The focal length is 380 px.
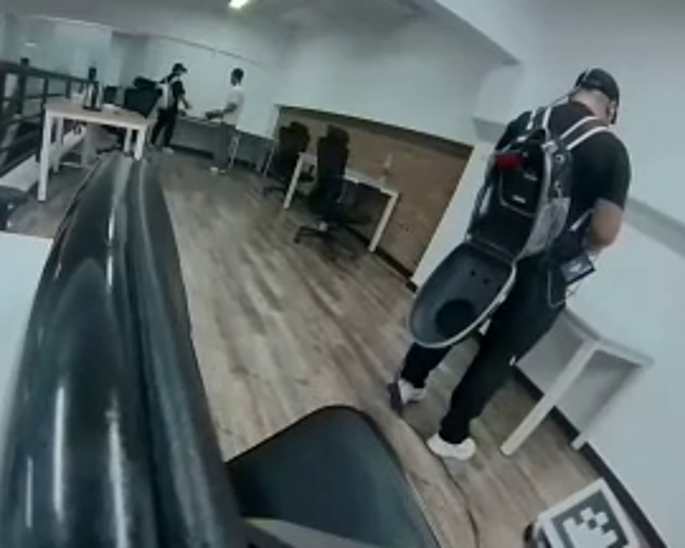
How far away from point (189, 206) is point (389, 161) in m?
2.44

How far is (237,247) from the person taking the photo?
3.08 metres

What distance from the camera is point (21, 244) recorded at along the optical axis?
1.085 ft

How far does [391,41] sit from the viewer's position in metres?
4.88

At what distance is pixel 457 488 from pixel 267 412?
89.3cm

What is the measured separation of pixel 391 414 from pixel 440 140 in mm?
3166

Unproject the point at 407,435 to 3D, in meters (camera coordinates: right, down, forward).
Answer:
(0.328, 0.715, 1.759)

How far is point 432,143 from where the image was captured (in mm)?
4271

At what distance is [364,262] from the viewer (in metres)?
4.26

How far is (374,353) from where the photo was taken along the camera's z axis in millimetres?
2354

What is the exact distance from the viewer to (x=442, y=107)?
412.5 centimetres

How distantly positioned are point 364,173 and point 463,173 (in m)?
1.68

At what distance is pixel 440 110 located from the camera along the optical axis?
4.15 metres

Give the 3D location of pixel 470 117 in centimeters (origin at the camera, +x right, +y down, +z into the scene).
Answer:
(125.7, -144.6, 381.1)

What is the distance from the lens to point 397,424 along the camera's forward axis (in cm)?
179.5

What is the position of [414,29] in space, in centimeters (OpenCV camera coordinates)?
(102.3, -283.9, 453.4)

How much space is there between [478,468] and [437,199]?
9.352ft
